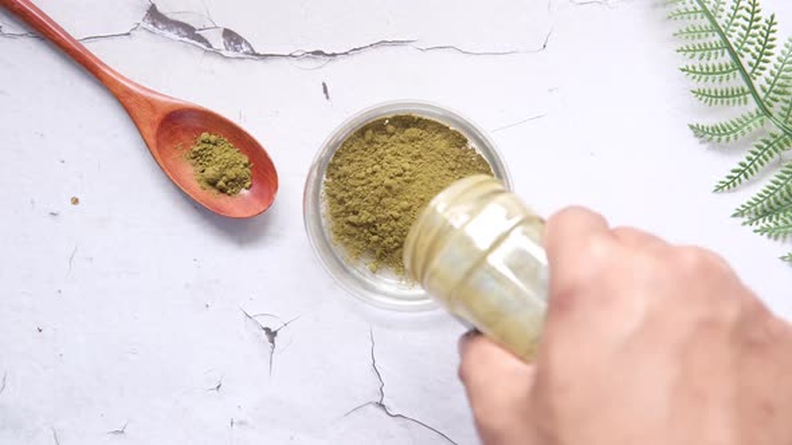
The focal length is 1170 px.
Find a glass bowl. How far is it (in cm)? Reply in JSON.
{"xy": [317, 217], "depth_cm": 45.1}
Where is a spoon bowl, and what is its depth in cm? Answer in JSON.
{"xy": [184, 173], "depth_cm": 46.2}
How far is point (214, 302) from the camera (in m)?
0.470
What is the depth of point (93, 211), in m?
0.472
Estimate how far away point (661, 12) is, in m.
0.466
